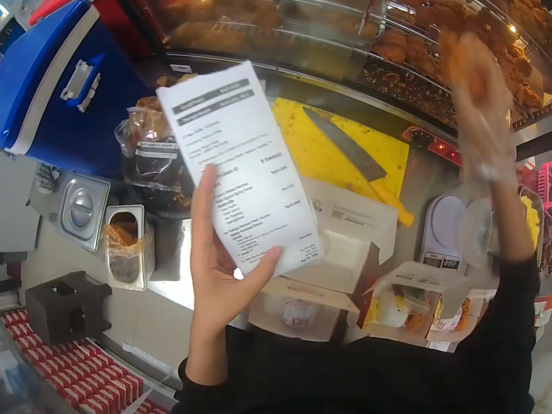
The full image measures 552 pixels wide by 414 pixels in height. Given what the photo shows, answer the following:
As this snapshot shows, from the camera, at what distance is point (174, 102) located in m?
0.163

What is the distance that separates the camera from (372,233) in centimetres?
42.5

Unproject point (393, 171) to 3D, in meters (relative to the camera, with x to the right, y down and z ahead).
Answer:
(0.273, -0.082, 0.507)

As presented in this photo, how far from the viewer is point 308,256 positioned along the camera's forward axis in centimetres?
22.1

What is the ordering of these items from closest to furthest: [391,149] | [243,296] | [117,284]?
[243,296] → [117,284] → [391,149]

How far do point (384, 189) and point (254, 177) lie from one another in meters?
0.405

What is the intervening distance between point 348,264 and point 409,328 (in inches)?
8.85

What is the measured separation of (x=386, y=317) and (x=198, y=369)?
0.414 metres

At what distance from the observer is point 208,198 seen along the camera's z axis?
0.181 m

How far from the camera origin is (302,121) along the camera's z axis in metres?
0.537

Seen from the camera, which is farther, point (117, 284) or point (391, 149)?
point (391, 149)

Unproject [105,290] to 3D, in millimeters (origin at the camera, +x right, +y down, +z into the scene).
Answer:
(-1130, 547, 1211)

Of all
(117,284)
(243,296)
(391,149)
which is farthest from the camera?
(391,149)

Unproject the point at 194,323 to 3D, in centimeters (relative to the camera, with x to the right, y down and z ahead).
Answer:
(-8.4, 11.9, 21.3)

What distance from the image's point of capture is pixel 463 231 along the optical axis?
469mm

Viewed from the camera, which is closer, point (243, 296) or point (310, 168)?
point (243, 296)

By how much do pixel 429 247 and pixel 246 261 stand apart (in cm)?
47.4

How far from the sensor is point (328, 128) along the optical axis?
530 mm

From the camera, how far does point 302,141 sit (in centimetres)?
53.5

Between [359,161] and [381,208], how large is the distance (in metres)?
0.175

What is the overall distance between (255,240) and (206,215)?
0.048 metres

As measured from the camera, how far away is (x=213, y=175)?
7.16 inches
